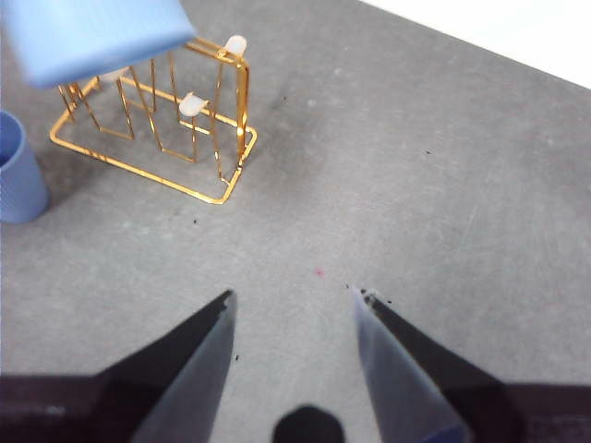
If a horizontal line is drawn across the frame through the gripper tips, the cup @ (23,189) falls above it.
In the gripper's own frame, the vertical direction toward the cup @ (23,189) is down.
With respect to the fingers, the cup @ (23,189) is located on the left.
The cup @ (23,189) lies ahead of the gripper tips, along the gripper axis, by 274 millimetres.
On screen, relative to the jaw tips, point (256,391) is lower.
